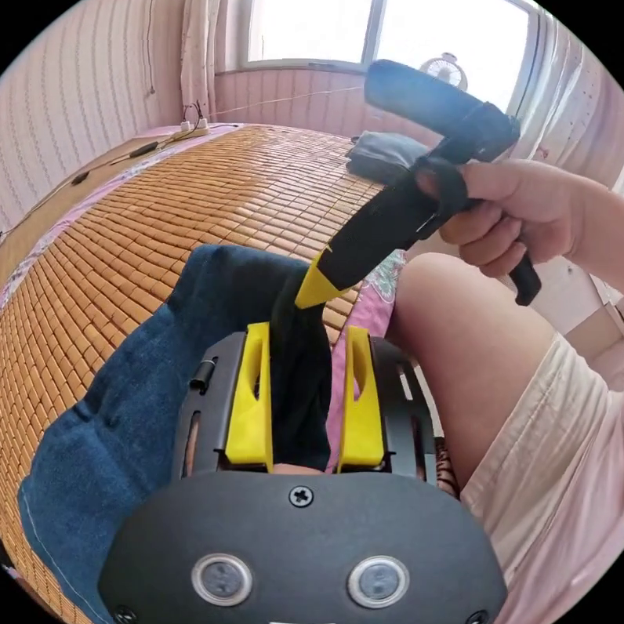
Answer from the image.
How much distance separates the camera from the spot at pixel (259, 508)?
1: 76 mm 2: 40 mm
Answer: 2
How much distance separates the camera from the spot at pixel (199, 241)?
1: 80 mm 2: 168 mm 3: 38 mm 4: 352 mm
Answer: 4
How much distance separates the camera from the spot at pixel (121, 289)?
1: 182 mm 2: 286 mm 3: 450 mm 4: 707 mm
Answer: 2
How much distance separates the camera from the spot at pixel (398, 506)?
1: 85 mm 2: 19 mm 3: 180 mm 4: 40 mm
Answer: 4
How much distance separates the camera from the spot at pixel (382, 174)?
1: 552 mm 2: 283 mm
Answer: 1
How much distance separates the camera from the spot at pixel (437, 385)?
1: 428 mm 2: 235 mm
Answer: 2
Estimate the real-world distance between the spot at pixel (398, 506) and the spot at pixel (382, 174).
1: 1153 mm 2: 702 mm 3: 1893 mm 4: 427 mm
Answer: 2
